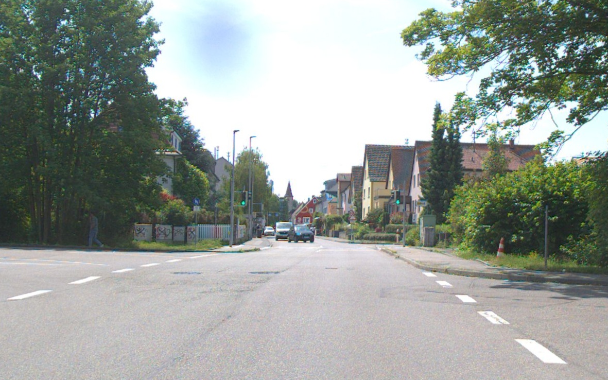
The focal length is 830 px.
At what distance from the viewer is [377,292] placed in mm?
16725

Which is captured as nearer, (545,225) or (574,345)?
(574,345)

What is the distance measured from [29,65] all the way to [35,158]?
191 inches

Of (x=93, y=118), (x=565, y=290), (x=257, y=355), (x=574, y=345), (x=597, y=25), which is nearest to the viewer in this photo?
(x=257, y=355)

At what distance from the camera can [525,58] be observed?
20.9 m

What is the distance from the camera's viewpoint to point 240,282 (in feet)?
60.6

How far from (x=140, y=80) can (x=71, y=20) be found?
4144 mm

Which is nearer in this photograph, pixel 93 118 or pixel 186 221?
pixel 93 118

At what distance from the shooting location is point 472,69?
23.6 metres

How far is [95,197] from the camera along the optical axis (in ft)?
132

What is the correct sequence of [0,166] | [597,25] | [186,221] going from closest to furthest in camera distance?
[597,25] < [0,166] < [186,221]

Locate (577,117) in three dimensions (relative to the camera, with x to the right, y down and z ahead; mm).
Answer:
(8159, -2068, 24343)

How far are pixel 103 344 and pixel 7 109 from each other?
3188cm

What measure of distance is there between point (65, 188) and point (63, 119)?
3783mm

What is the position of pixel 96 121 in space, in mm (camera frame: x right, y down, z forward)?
(-10397, -3243, 42785)

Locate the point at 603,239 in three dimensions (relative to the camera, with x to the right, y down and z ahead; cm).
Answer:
(858, 135, 2327)

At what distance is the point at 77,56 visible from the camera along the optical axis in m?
43.9

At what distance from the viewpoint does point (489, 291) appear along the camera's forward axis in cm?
1747

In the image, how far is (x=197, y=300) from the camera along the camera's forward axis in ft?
48.1

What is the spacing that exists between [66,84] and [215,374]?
1380 inches

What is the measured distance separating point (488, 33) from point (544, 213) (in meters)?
6.59

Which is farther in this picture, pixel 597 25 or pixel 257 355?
pixel 597 25

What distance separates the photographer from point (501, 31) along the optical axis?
22780 mm
